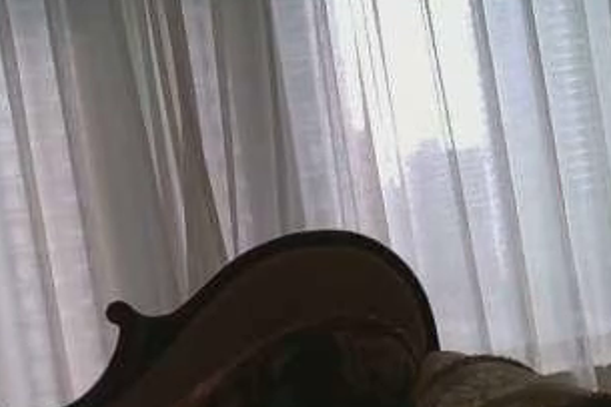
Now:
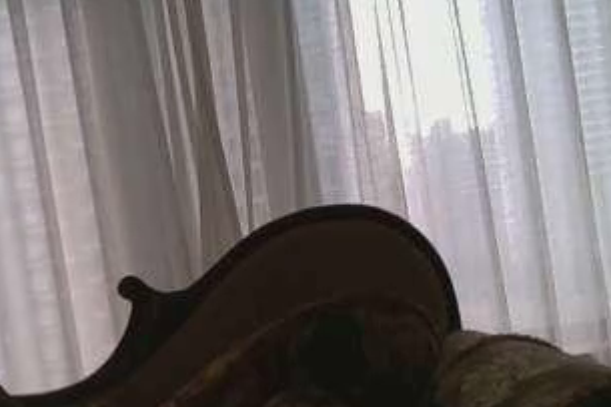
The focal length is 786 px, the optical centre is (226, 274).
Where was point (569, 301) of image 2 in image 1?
[546, 321]
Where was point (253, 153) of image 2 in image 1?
[238, 178]
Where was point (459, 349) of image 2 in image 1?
[436, 370]
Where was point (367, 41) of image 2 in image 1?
[347, 68]
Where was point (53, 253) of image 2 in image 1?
[42, 277]
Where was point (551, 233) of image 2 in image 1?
[528, 254]
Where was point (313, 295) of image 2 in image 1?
[295, 318]
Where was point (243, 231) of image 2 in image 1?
[228, 253]
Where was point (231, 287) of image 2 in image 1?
[216, 310]
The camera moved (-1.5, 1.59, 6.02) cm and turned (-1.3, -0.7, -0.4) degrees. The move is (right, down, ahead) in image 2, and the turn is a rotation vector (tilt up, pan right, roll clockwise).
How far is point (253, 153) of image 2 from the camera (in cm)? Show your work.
Same point in image 1: (238, 178)
Lens distortion: small
Without the rotation = (238, 178) rotated by (1.3, 0.7, 0.4) degrees = (248, 160)
Shift in y = 160 - 153 = 7 px, too small to triangulate
Depth ~ 256.4 cm
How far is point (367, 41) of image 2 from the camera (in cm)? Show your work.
Same point in image 1: (347, 68)
Lens distortion: small
Without the rotation = (347, 68) rotated by (1.3, 0.7, 0.4) degrees = (359, 49)
Shift in x = 359 - 367 = -8 px, too small to triangulate
Depth ~ 256.1 cm
